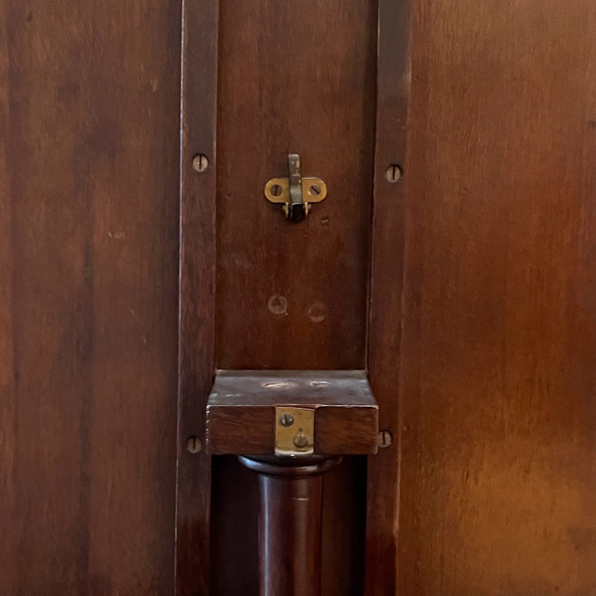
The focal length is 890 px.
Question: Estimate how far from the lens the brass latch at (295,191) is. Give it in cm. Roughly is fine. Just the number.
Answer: 55

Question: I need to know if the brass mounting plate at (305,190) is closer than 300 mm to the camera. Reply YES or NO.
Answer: NO.

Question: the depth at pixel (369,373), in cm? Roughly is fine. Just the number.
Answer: 56

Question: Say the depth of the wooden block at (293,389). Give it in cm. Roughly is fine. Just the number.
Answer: 54

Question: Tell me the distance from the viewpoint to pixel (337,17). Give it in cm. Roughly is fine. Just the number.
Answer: 56

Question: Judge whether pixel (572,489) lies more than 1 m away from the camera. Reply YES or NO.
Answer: NO.

